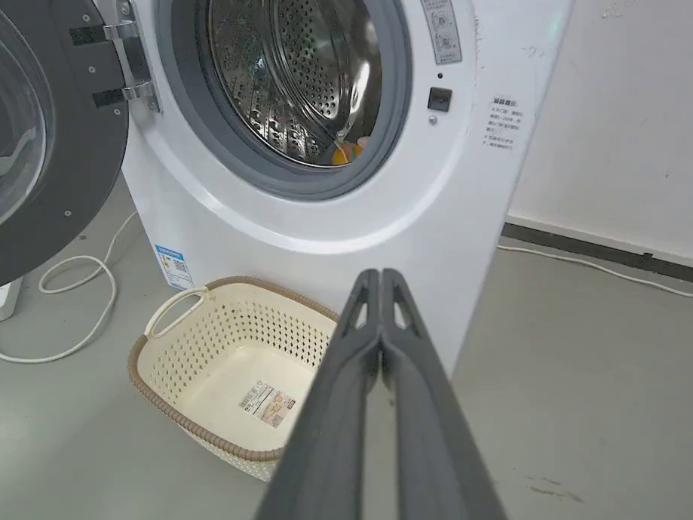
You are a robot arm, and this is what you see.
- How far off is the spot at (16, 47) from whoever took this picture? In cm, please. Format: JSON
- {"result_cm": 39.2}
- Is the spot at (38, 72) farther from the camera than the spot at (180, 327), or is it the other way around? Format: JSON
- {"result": "spot at (180, 327)"}
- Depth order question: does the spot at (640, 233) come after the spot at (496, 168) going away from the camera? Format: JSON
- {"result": true}
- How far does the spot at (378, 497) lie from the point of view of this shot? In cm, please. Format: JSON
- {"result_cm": 51.7}
